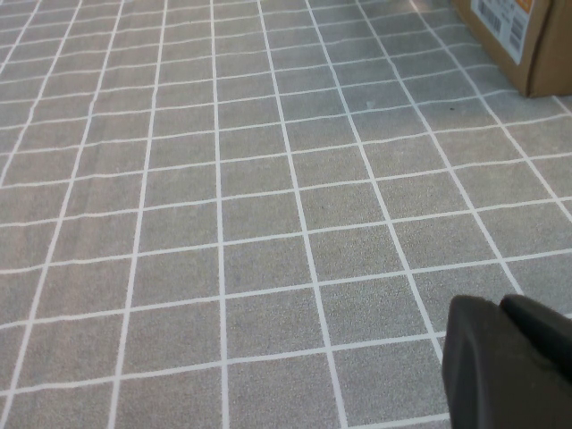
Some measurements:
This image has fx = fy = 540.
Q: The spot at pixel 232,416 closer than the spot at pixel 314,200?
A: yes
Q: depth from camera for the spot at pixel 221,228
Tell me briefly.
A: It's about 0.31 m away.
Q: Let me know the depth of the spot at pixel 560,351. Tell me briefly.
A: Maybe 0.09 m.
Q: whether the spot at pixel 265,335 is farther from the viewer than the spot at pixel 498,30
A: no
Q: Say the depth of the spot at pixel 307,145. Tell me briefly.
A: 0.37 m or so.
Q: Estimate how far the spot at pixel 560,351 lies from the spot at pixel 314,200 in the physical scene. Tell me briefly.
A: About 0.24 m, straight-line.
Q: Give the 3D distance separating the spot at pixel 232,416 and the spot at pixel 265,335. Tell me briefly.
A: Best guess: 0.04 m.
